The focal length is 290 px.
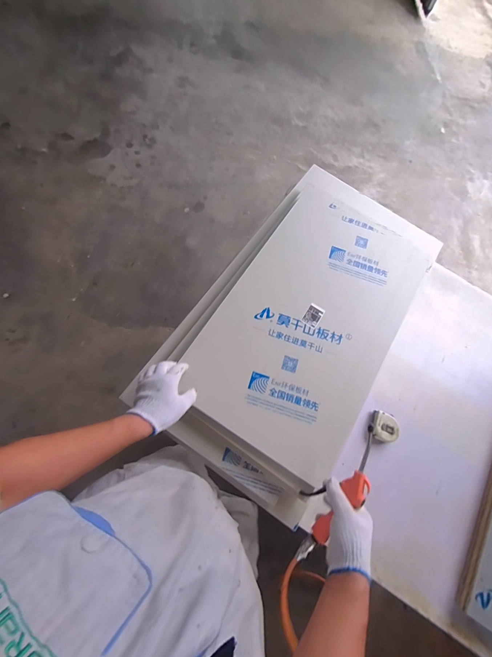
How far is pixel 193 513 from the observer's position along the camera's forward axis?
376 mm

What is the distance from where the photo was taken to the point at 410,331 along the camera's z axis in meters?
0.815

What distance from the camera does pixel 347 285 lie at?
741mm

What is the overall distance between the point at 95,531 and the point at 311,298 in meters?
0.611

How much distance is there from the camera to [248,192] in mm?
1821

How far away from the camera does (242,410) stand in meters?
0.619

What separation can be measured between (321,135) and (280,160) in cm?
41.1

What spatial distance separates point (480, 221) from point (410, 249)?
5.128 feet

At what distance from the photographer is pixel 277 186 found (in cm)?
181.5

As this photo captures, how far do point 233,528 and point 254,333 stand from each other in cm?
38.0

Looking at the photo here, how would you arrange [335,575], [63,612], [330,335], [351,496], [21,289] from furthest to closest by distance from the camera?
[21,289]
[330,335]
[351,496]
[335,575]
[63,612]

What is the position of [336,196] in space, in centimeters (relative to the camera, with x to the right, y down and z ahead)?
(27.4, -40.1, 87.4)

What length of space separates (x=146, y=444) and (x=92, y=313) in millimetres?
960

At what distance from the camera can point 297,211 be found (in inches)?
31.43

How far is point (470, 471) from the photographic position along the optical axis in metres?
0.696

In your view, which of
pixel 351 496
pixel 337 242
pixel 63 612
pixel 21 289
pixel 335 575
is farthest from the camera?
pixel 21 289

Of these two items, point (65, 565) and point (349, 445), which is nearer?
point (65, 565)

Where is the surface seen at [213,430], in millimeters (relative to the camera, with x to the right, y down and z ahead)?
(-68, 216, 612)

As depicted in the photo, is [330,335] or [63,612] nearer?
[63,612]

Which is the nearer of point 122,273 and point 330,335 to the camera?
point 330,335

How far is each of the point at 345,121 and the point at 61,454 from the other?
256.2cm

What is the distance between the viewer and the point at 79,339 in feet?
4.822

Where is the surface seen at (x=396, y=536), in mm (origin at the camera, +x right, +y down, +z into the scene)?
(341, 469, 653)
